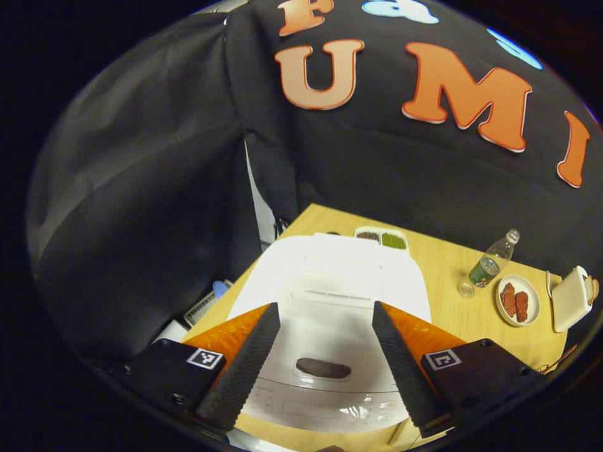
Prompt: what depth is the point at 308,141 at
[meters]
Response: The depth is 0.675m.

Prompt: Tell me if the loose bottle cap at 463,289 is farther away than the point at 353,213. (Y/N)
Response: N

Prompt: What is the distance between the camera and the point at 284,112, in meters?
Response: 0.677m, roughly.

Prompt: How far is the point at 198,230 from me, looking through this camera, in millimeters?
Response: Roughly 817mm.

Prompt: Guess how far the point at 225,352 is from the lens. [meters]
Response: 0.078m, roughly.

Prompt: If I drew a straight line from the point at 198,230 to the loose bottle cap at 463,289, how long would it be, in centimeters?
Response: It's about 98.5cm.

